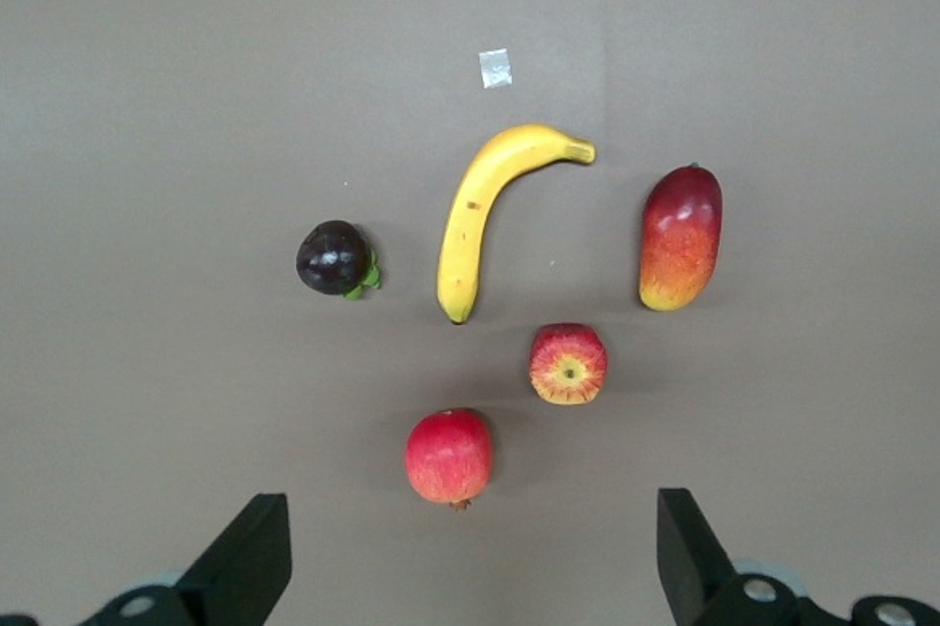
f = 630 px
Q1. Based on this camera view, which vertical direction (up or down) moves the gripper away from the banana?
(A) down
(B) up
A1. A

Q2. The small pale tag stays where it is. Does the apple need to move up or down in the image to get there?
(A) up
(B) down
A2. A

Q3. Would the gripper have to move left to line up with the apple?
(A) Yes
(B) No
A3. B

Q4. Tell me: does a rightward step of the gripper take it away from the fruit at (x=449, y=457)?
(A) Yes
(B) No
A4. A

